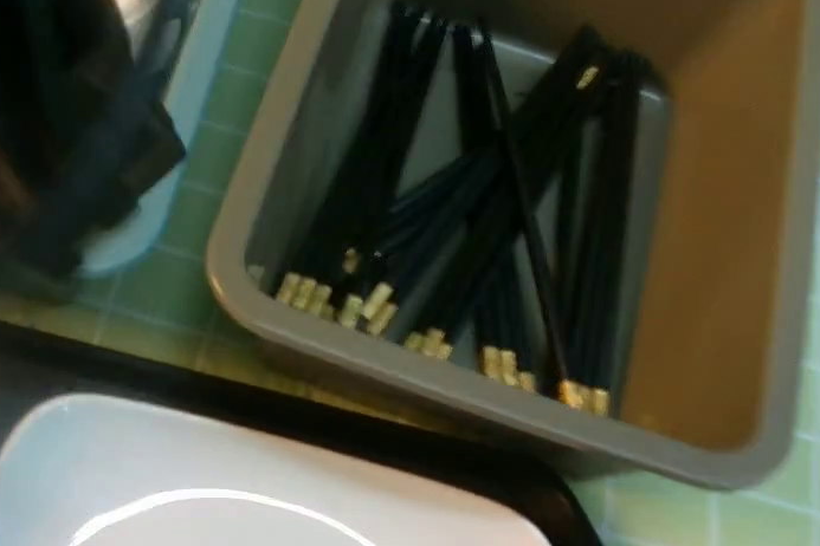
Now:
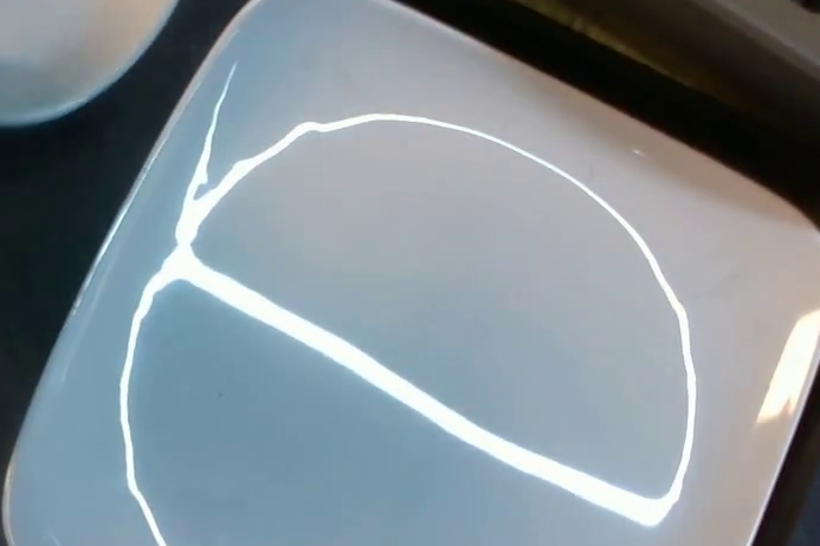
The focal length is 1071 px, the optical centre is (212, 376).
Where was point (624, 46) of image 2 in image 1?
[341, 402]
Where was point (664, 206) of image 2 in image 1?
[403, 525]
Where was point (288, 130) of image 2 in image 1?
[76, 522]
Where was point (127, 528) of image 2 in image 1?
out of view
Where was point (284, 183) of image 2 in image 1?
out of view
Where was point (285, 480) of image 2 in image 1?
out of view
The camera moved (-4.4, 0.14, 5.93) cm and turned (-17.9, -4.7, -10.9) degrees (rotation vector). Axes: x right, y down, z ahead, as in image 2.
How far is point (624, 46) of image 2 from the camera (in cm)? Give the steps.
Same point in image 1: (341, 402)
Lens distortion: small
Corrected for the turn = (341, 402) rotated by (17.9, 4.7, 10.9) degrees = (464, 93)
Shift in x = 464 - 624 = -160 px
Pixels from centre = 464 - 212 = 252 px
Depth = (focal length * move right - pixels from centre * move ahead) / shift = (1071 * (-4.4) - 252 * 5.93) / (-160) = (-4712.4 - 1494.36) / (-160) = -6206.76 / (-160) = 38.8 cm
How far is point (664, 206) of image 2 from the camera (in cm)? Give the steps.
Same point in image 1: (403, 525)
Lens distortion: small
Corrected for the turn = (403, 525) rotated by (17.9, 4.7, 10.9) degrees = (495, 232)
Shift in x = 495 - 664 = -169 px
Pixels from centre = 495 - 212 = 283 px
Depth = (focal length * move right - pixels from centre * move ahead) / shift = (1071 * (-4.4) - 283 * 5.93) / (-169) = (-4712.4 - 1678.19) / (-169) = -6390.59 / (-169) = 37.8 cm
